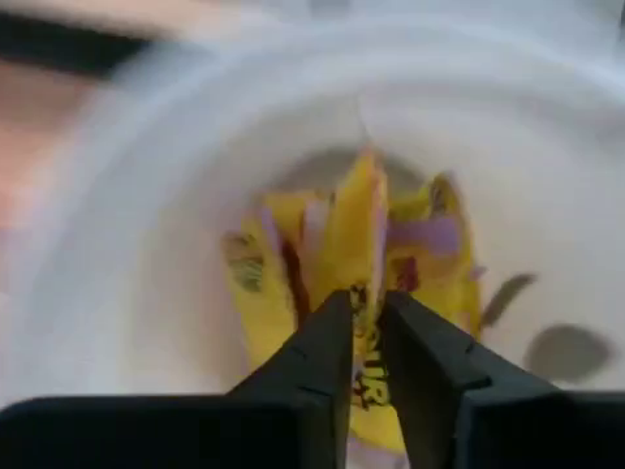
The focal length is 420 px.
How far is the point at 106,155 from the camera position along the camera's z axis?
0.18 meters

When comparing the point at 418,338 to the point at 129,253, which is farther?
the point at 129,253

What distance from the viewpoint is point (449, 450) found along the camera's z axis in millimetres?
62

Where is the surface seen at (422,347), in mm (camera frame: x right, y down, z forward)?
(19, 20, 73)

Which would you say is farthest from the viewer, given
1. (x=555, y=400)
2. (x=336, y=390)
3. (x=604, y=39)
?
(x=604, y=39)

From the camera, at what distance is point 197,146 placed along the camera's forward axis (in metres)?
0.18

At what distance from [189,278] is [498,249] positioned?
0.14 metres

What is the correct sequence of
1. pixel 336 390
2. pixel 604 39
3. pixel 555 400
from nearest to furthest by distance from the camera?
pixel 555 400 → pixel 336 390 → pixel 604 39

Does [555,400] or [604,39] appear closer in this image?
[555,400]

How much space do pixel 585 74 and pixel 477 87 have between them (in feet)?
0.15

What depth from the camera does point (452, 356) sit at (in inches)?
2.69

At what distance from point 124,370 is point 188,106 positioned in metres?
0.12

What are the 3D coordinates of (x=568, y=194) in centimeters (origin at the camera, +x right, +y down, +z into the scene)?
(11.2, -1.7, 17.8)

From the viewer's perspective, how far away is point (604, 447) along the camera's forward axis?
0.112 ft

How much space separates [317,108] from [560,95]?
0.338ft

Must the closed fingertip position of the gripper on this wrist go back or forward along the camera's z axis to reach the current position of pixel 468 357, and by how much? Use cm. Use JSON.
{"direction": "back", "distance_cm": 4.1}

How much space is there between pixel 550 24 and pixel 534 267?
4.06 inches

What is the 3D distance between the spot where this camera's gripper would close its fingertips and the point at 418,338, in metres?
0.03

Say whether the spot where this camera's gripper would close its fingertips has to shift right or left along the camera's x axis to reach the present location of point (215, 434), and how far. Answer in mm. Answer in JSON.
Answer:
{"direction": "left", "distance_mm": 24}

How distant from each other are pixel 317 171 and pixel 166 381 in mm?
115

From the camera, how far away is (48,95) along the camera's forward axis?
17.8cm

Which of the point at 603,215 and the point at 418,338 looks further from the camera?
the point at 603,215

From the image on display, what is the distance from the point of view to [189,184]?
182 mm

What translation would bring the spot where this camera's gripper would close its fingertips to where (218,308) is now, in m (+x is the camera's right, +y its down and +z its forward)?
(-0.057, 0.014, 0.079)

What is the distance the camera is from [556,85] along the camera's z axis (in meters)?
0.17

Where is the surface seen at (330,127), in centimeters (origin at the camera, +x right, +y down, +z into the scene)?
(0.8, -4.5, 17.7)

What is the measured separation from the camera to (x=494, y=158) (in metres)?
0.18
